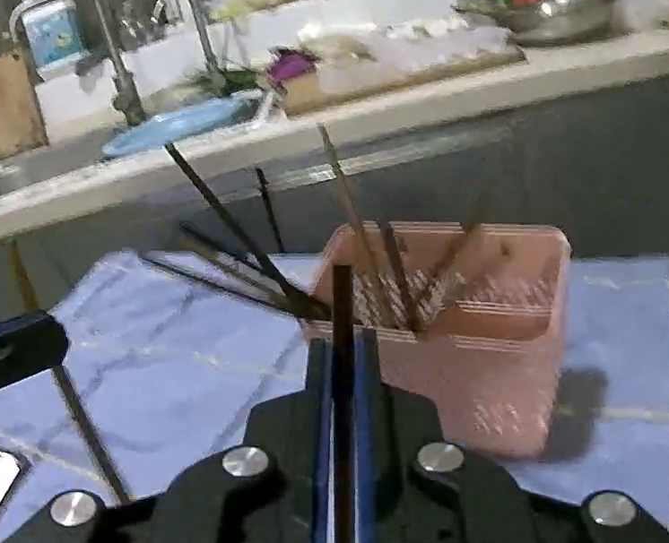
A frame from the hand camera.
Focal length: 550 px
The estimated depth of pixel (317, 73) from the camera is 1.004 m.
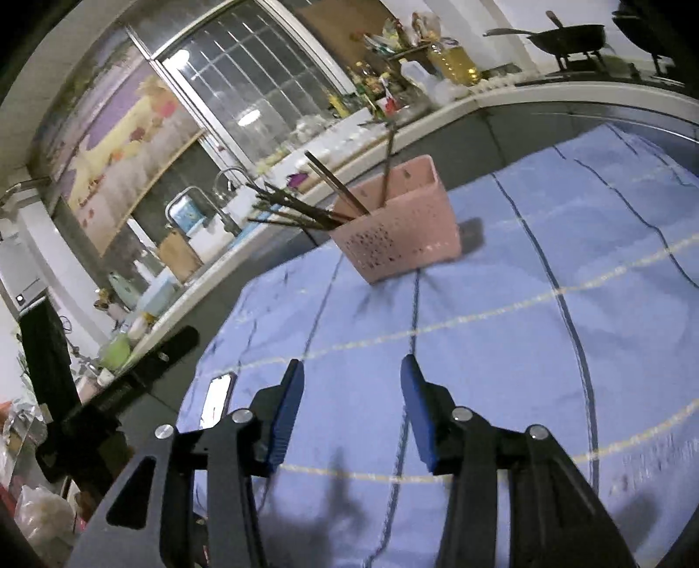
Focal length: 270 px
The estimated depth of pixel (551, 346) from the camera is 0.182 m.
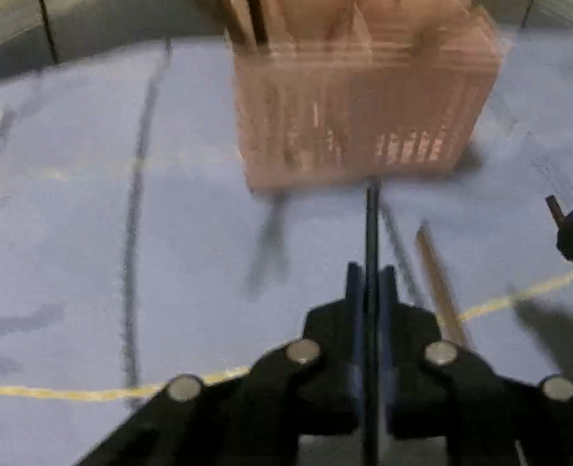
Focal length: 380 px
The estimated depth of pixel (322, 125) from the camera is 0.206 m.
